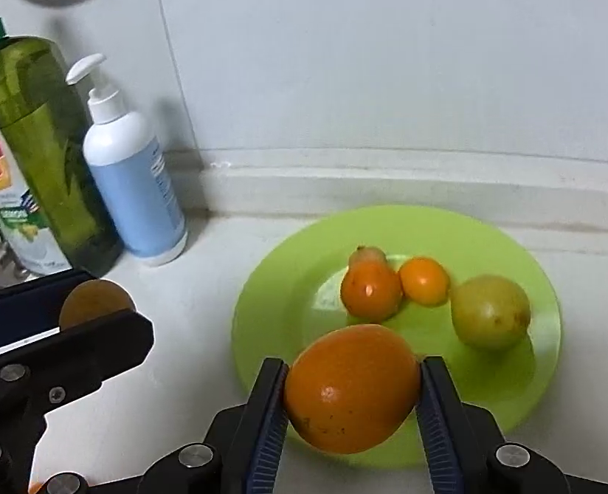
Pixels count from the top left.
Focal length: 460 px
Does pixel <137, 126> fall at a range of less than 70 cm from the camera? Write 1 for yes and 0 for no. 1
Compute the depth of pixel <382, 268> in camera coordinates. 29.4 cm
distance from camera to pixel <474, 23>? 27.6 cm
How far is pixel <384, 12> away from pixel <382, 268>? 18.1 cm
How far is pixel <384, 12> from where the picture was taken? 29.0 cm
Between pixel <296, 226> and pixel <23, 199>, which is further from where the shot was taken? Pixel <296, 226>
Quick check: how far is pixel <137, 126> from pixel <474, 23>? 25.9 cm
